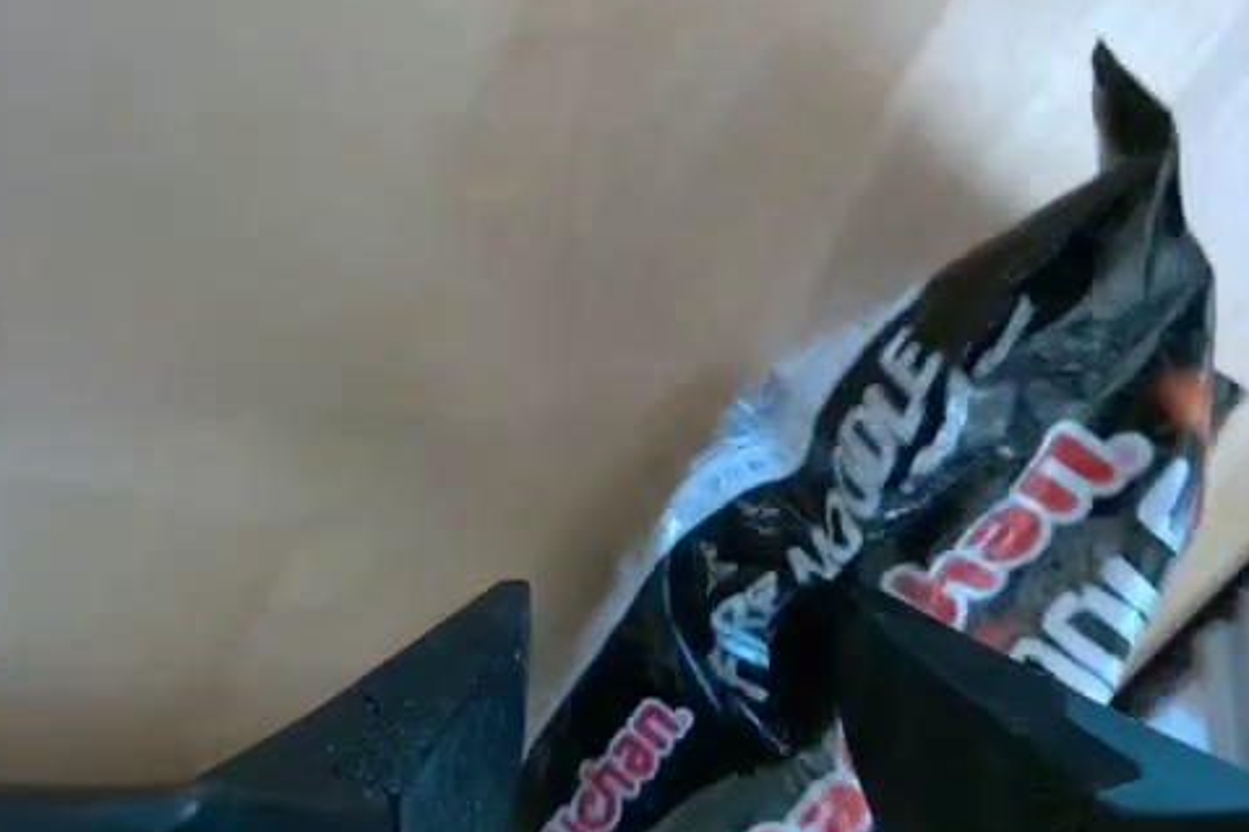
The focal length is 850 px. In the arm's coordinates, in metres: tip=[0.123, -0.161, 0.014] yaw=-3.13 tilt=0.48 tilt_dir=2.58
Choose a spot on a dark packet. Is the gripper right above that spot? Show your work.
Dark packet: at (958, 483)
Spot straight below the gripper: (677, 612)
Gap right in the picture ≈ 0.027 m
Gap up in the picture ≈ 0.023 m
Picture right, in the arm's axes = (cos(yaw), sin(yaw)) = (cos(-3.13), sin(-3.13)) = (-1.000, -0.012)
Picture up, in the arm's axes = (-sin(yaw), cos(yaw)) = (0.012, -1.000)
Move = gap right · picture right + gap up · picture up = 0.027 · (-1.000, -0.012) + 0.023 · (0.012, -1.000) = (-0.027, -0.023) m
New position = tip + move = (0.123, -0.161) + (-0.027, -0.023) = (0.096, -0.184) m
Distance to move = √((-0.027)² + (-0.023)²) = 0.035 m
Lined up (within 0.02 m)? 0.035 ≥ 0.02, so no
